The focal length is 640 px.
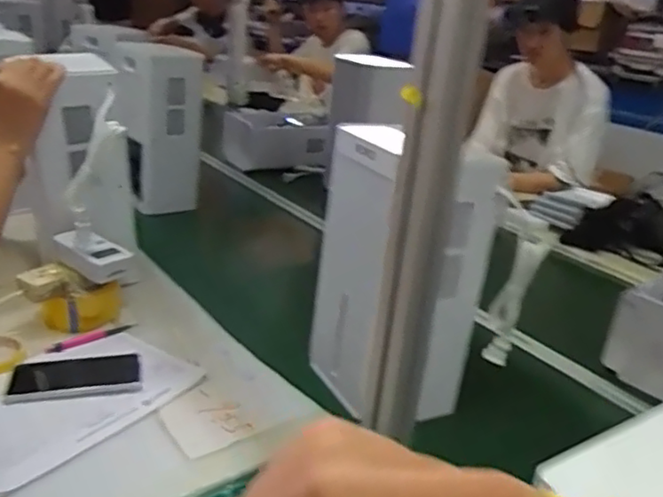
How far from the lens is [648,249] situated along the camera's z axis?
1.50 metres

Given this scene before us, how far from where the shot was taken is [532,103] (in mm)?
2071

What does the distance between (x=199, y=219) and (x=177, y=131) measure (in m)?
0.23

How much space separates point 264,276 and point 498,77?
3.811 ft

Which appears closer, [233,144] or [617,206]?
[617,206]

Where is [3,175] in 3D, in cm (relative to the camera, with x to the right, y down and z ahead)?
(-46.3, -10.4, 91.0)

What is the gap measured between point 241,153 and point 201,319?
92.6 centimetres

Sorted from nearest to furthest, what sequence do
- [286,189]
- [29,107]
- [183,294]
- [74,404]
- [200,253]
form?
[74,404]
[29,107]
[183,294]
[200,253]
[286,189]

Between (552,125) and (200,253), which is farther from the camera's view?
(552,125)

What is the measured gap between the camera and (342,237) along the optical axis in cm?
85.1

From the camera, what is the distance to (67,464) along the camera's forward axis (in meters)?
0.70

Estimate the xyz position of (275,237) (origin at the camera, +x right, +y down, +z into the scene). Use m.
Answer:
(-0.137, -0.027, 1.579)

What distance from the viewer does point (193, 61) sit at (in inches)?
57.42

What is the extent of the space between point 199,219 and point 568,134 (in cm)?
113.4

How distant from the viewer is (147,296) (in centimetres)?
108.1

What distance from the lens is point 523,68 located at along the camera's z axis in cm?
208.7

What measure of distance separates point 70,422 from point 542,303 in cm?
165.8

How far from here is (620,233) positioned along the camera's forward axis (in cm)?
152.9

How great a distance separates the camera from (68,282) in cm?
93.3

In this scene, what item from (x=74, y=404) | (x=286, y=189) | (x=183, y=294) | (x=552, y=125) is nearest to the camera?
(x=74, y=404)

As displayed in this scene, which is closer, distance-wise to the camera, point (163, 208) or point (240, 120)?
point (163, 208)

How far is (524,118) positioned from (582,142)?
0.24m

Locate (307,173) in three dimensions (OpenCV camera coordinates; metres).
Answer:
(-0.071, -0.221, 1.897)
